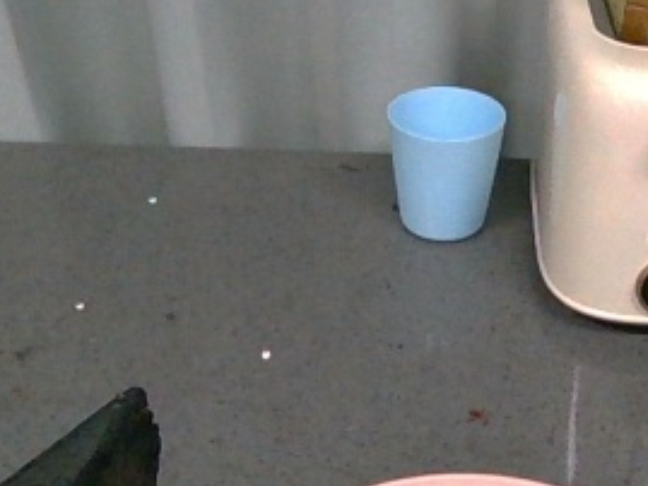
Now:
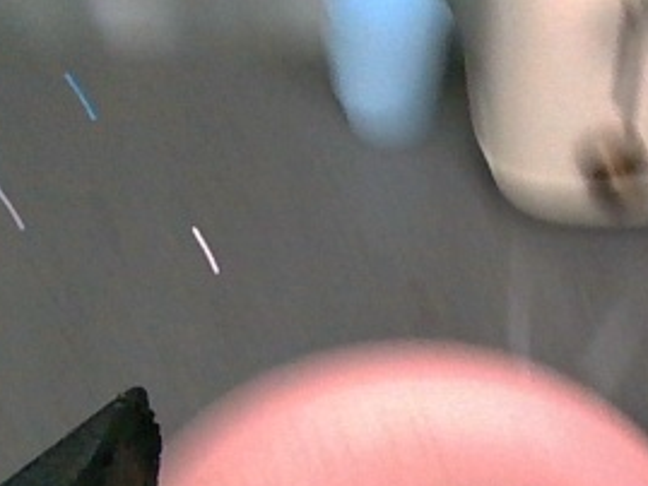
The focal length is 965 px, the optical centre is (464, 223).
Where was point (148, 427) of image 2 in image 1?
on the gripper
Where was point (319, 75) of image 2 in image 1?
[383, 191]
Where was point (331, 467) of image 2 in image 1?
out of view
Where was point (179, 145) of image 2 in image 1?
[245, 253]
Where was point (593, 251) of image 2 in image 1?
[647, 369]
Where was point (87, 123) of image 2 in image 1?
[160, 229]
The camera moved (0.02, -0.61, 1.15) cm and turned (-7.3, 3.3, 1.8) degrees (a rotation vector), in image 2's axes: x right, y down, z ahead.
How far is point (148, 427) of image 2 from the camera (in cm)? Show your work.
In image 1: it moves with the camera, so can't triangulate
Depth by eye ≈ 9.9 cm
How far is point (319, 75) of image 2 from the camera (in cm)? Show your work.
In image 1: (383, 191)
Lens distortion: small
Without the rotation = (383, 191) rotated by (7.3, -3.3, -1.8) degrees = (322, 70)
Parallax in y = 70 − 75 = -5 px, too small to triangulate
Depth by eye ≈ 67.4 cm
